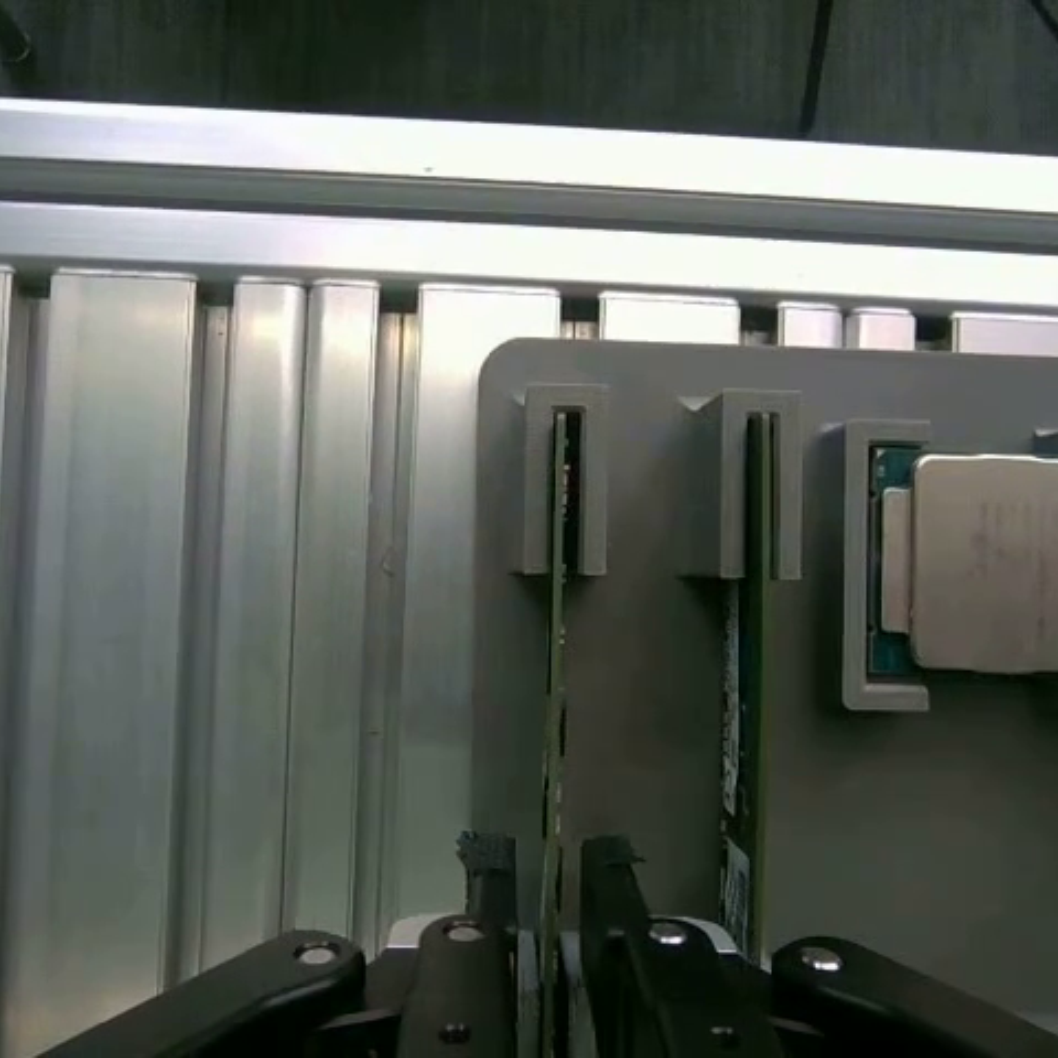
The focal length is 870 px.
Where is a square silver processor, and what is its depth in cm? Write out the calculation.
Location: (1003, 530)
Endpoints: (1005, 457), (1005, 673)
Apparent size = 673 − 457 = 216 px
Real size ≈ 4.3 cm
Depth = focal length × real size ÷ apparent size = 870 × 4.3 ÷ 216 = 17.3 cm
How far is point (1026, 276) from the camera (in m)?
0.195
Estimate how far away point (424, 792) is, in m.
0.184
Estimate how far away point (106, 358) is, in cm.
18.6
